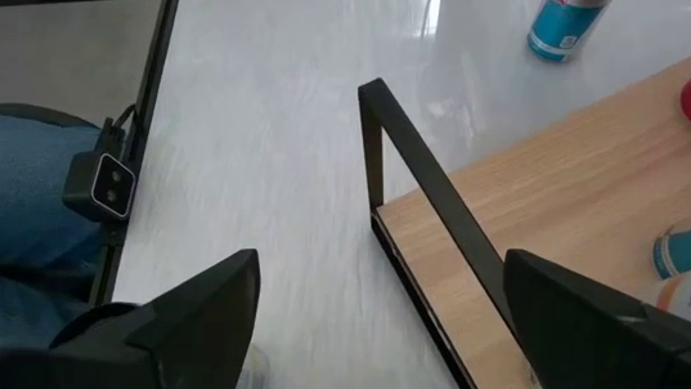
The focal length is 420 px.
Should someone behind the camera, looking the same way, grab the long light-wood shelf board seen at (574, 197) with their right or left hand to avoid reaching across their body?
right
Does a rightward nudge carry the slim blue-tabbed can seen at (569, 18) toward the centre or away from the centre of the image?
away from the centre
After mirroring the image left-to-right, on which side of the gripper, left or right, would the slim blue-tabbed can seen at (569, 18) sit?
left
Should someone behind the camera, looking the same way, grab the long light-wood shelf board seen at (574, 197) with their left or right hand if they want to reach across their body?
left
